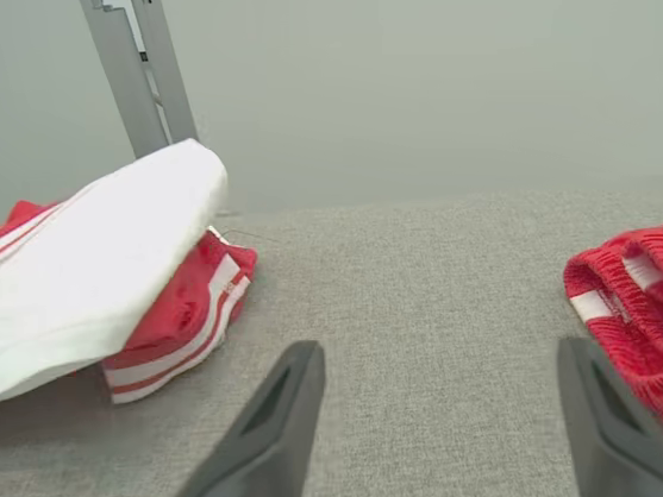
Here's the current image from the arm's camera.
(1) Tell me the distance from the viewpoint to the metal post at <122, 16>.
Solution: It's about 26.0 in away.
(2) Looking at this photo, is the spot at pixel <438, 48> farther from the camera than the spot at pixel <545, 322>? Reply YES or NO.
Solution: YES
(3) Give me the range from the camera to the spot at pixel <479, 126>.
Solution: Approximately 27.5 in.
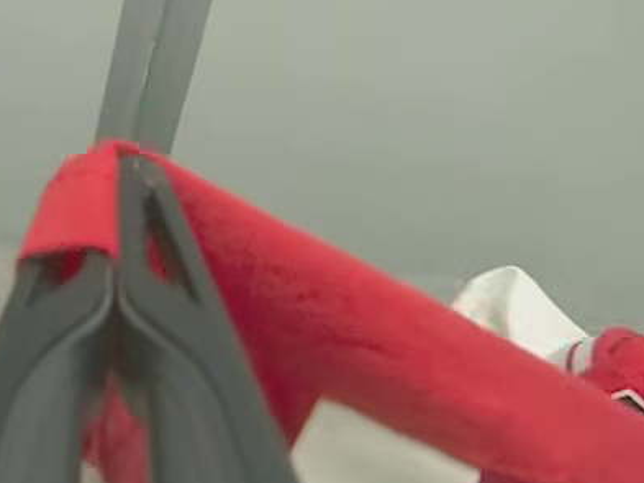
(4) Tell me the distance from the viewpoint to the spot at pixel <167, 184>.
Solution: It's about 3.7 in away.
(5) Looking at this photo, is the spot at pixel <533, 108> farther from the camera than the spot at pixel <336, 401>? Reply YES or NO.
Solution: YES
(6) Give me the range from the camera to the spot at pixel <366, 437>.
Solution: Approximately 5.0 in.
